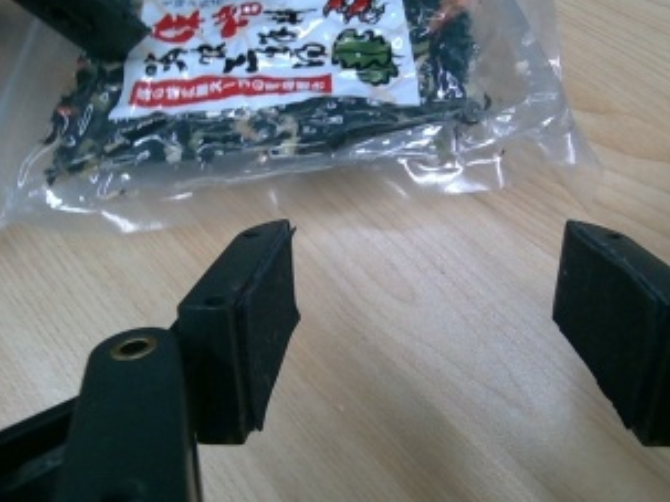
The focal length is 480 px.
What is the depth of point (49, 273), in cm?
16.5
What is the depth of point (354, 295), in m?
0.163
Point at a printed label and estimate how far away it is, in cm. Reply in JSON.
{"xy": [266, 40], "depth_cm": 20.4}
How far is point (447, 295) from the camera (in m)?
0.163
